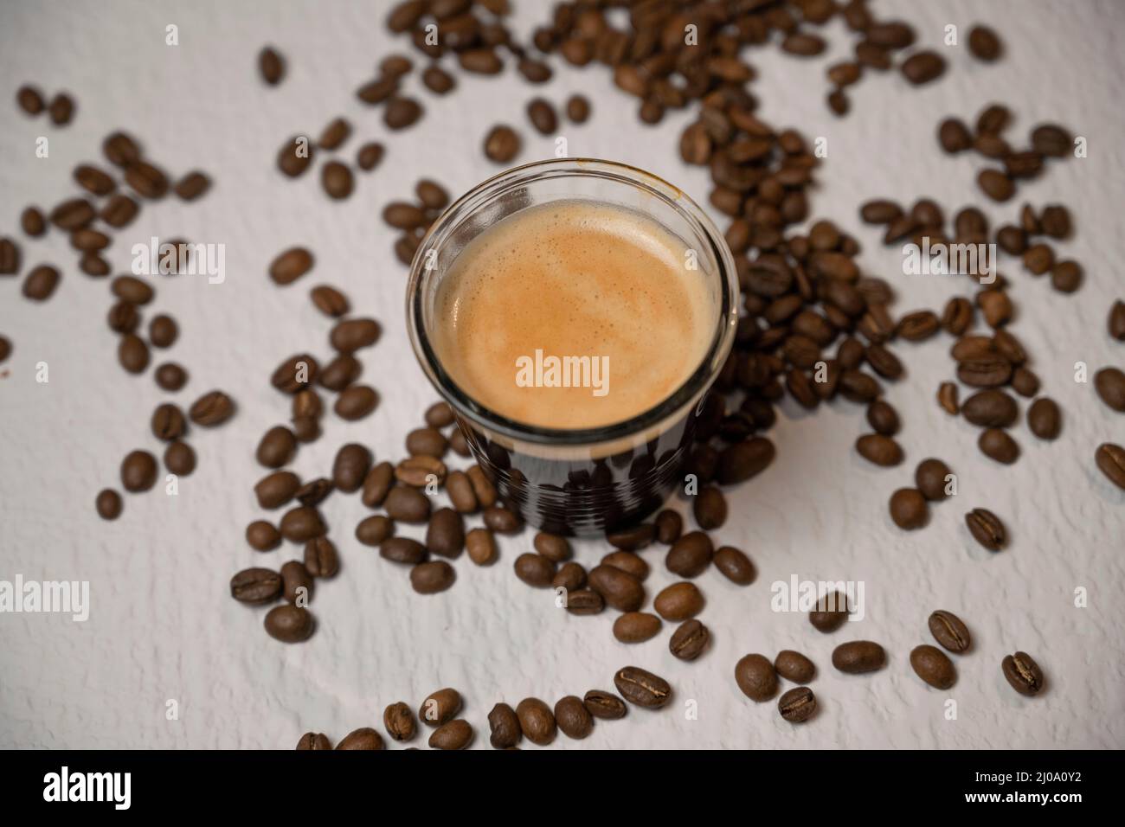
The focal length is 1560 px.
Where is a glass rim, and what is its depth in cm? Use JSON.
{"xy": [595, 432], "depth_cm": 28.6}
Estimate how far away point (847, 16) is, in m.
0.398
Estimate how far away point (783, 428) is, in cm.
35.7
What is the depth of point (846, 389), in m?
0.355
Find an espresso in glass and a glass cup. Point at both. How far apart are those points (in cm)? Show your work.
Espresso in glass: pixel (576, 334), depth ~ 30.9 cm
Glass cup: pixel (578, 455), depth ~ 29.4 cm
Difference across the image ~ 2.3 cm
Depth difference = 30.9 - 29.4 = 1.5 cm
Distance = sqrt(difference across the image**2 + depth difference**2) = sqrt(2.3**2 + 1.5**2) = 2.7 cm
